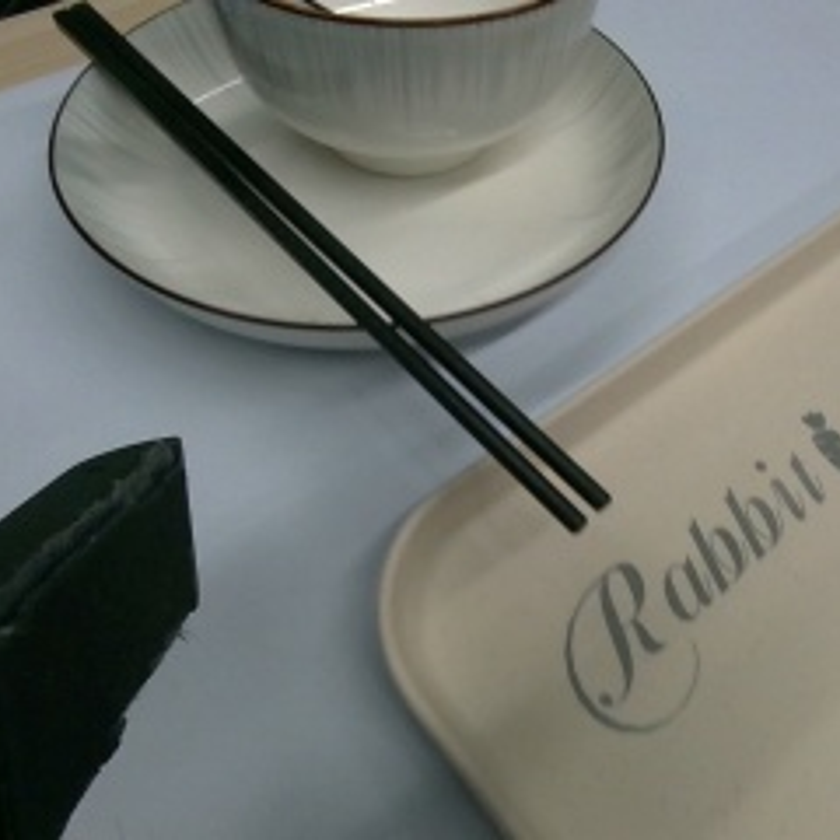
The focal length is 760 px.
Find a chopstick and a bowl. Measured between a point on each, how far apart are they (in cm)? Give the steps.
Chopstick: at (243, 180), depth ≈ 20.7 cm
Bowl: at (407, 78), depth ≈ 18.9 cm
Difference in the image plane ≈ 5.1 cm
Depth difference = 20.7 − 18.9 = 1.8 cm
Distance = √(difference in the image plane² + depth difference²) = √(5.1² + 1.8²) = 5.4 cm
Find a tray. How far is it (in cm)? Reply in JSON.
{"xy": [670, 684], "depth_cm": 16.6}
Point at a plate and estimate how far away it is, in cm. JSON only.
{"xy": [477, 236], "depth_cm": 23.5}
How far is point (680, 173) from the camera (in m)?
0.271
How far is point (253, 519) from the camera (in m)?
0.186
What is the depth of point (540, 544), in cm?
18.4
